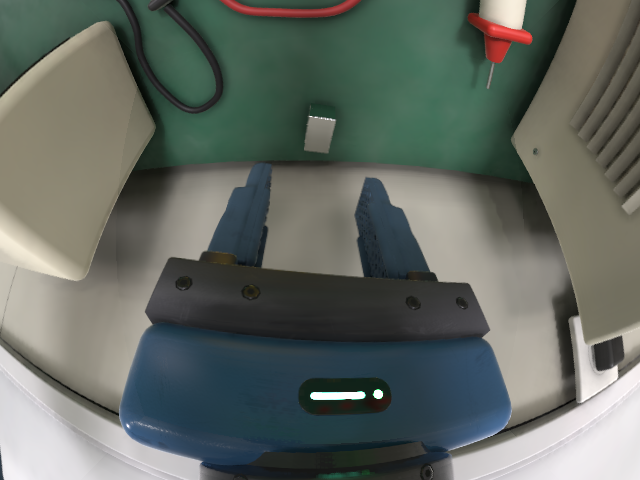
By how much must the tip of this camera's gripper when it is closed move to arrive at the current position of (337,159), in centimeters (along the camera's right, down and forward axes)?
(1.9, -4.8, 8.9)

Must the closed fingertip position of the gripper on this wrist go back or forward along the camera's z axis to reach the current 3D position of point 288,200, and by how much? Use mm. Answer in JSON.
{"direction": "forward", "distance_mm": 85}

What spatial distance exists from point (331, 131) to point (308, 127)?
0.71 inches

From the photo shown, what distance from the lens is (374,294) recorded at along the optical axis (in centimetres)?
6.7

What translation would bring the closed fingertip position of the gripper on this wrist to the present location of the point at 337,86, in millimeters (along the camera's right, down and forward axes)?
(16, -86, 20)

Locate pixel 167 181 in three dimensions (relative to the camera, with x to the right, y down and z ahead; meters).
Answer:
(-0.171, -0.065, 0.251)

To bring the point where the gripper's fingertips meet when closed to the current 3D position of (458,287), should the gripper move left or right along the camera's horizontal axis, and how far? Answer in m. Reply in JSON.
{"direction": "right", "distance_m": 0.047}

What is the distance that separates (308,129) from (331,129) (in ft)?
0.06

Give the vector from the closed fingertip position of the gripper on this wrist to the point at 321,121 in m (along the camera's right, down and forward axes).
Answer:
(0.004, -0.059, 0.029)

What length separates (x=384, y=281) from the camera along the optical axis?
0.234ft

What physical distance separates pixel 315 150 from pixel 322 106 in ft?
0.12

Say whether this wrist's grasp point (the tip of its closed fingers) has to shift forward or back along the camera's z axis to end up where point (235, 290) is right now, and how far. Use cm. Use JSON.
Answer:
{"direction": "back", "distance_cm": 9.0}

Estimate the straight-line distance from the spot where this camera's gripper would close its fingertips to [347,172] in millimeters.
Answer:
113

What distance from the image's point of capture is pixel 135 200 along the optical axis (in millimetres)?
239

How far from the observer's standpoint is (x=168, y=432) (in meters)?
0.03

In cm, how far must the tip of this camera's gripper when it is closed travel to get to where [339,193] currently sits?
9.2

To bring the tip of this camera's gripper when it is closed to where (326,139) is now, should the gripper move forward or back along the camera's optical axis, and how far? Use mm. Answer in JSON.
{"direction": "forward", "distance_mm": 44}

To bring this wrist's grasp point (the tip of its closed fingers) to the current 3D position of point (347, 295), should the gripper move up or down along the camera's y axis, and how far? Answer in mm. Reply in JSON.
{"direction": "down", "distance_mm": 44}

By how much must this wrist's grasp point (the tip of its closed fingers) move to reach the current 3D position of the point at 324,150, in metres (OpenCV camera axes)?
(0.006, -0.044, 0.054)

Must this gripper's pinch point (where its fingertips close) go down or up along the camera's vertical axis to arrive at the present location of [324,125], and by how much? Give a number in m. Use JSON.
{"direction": "up", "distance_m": 0.057}
